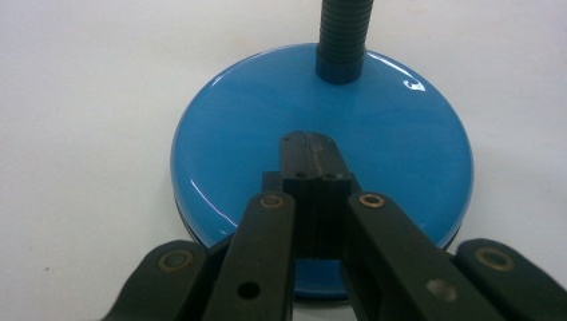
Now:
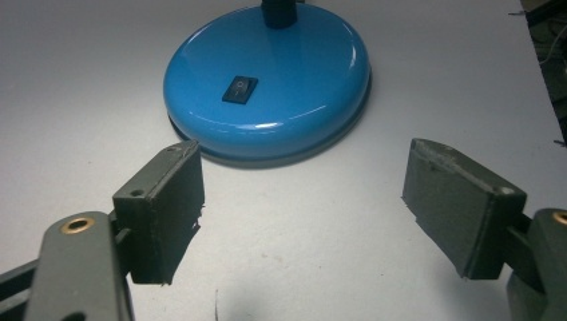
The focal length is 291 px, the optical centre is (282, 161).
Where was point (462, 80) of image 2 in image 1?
out of view
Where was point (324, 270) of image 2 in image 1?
out of view
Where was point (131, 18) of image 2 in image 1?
[126, 35]
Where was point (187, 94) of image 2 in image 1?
[210, 176]
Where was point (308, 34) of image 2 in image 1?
[375, 96]
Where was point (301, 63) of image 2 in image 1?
[374, 143]
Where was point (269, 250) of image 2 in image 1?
out of view
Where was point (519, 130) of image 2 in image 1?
out of view
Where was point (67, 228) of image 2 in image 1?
on the gripper
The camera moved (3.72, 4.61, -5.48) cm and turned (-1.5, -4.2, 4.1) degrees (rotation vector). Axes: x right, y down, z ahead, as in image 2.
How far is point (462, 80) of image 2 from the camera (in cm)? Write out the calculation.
Match in image 1: out of view, so can't triangulate
Depth by eye ≈ 18.7 cm
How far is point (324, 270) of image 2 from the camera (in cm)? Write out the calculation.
Match in image 1: out of view, so can't triangulate
Depth by eye ≈ 13.3 cm
